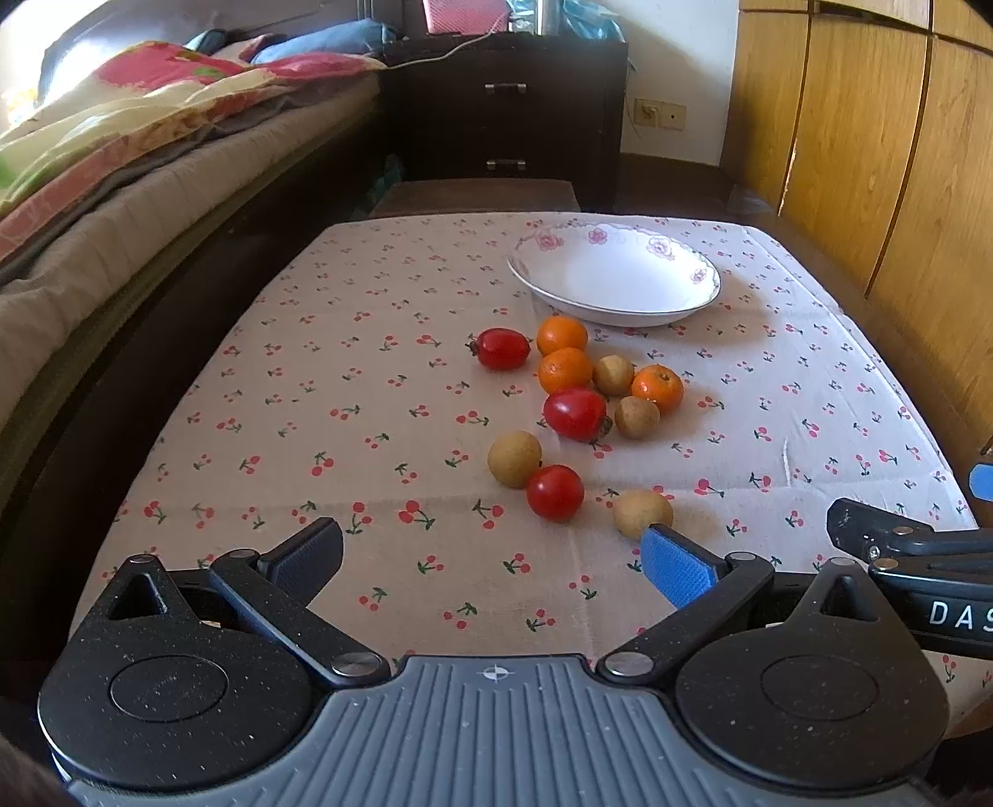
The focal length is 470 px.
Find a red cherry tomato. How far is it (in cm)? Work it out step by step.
Pixel: (557, 491)
Opposite edges: (538, 515), (573, 470)
Apparent span = √((573 - 538)² + (515 - 470)²) = 57 px
Physical span ≈ 2.7 cm
Depth = focal length × physical span / apparent span = 470 × 2.7 / 57 = 22.3 cm
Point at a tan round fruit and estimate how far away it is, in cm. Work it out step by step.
Pixel: (515, 452)
Opposite edges: (497, 480), (531, 435)
Apparent span = √((531 - 497)² + (480 - 435)²) = 56 px
Physical span ≈ 2.9 cm
Depth = focal length × physical span / apparent span = 470 × 2.9 / 56 = 24.3 cm
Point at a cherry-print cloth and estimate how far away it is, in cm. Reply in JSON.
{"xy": [346, 399], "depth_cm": 28.8}
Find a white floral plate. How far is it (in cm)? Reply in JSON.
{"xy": [625, 275], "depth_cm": 40.0}
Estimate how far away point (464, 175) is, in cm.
100.4
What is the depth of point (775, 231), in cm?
100.6
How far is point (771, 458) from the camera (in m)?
0.25
